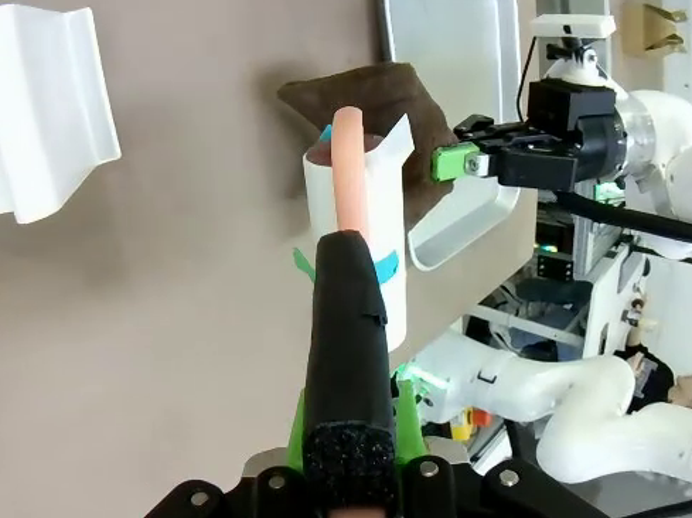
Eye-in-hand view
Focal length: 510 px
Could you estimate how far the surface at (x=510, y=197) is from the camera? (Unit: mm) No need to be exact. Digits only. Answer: 795
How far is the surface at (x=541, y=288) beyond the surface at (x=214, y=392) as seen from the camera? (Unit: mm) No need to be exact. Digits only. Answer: 1953
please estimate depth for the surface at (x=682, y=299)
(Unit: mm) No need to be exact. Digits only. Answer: 3180
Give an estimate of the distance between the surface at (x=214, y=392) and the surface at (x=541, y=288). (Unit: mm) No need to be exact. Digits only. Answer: 2235
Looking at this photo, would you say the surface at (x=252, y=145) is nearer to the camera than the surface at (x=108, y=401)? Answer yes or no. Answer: no
